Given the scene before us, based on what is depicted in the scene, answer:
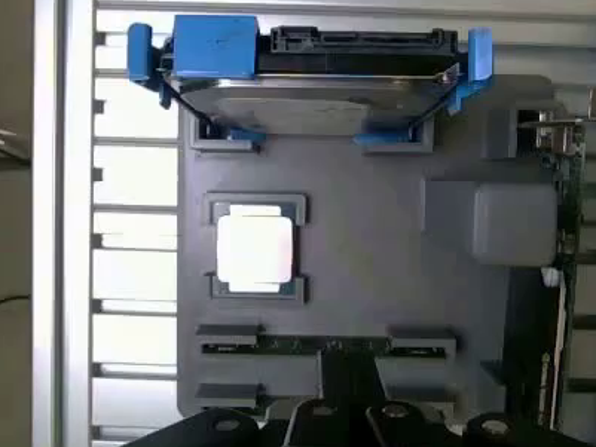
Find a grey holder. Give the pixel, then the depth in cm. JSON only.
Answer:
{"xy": [421, 294], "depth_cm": 34.3}

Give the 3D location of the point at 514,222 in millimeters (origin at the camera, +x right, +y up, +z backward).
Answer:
(75, 1, -202)

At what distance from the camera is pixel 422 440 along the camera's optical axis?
0.099 meters

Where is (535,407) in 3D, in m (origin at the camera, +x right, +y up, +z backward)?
(0.113, -0.088, -0.278)

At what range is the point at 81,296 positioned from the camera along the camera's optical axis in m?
0.357

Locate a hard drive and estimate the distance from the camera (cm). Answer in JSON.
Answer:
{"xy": [309, 86], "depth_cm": 19.4}

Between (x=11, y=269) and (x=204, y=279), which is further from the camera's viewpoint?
(x=11, y=269)

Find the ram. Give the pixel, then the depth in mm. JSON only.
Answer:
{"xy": [272, 343], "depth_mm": 346}

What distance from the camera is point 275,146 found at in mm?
339

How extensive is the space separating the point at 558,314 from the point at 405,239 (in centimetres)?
9.8

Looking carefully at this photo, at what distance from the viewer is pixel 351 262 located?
34.3 centimetres

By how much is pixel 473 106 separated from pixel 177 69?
20.7 centimetres

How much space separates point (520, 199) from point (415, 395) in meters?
0.182

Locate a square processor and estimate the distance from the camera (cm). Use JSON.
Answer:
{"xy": [257, 250], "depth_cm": 33.0}

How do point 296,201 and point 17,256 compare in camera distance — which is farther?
point 17,256

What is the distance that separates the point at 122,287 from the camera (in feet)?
1.167

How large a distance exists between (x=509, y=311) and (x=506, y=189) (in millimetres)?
135

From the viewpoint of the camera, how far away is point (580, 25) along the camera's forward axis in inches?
13.29

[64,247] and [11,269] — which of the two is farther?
[11,269]

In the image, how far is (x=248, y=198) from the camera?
13.04 inches

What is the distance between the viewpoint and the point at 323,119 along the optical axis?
268mm
